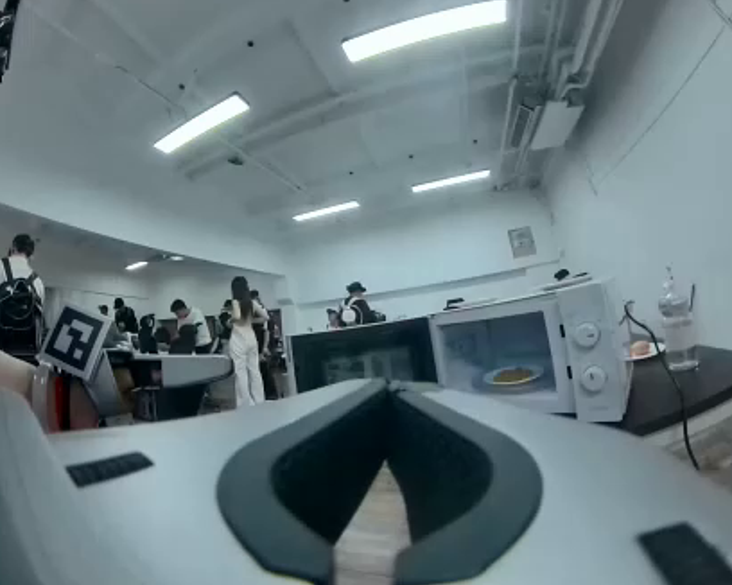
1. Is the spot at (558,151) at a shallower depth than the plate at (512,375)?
No
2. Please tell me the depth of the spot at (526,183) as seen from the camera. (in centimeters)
Approximately 426.9 cm
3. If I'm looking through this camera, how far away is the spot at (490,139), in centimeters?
Approximately 339.2 cm
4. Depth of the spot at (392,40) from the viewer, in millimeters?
Approximately 1371 mm
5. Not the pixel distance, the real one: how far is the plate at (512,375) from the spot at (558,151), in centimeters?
Approximately 427.8 cm
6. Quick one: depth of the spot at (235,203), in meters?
Approximately 4.714 m
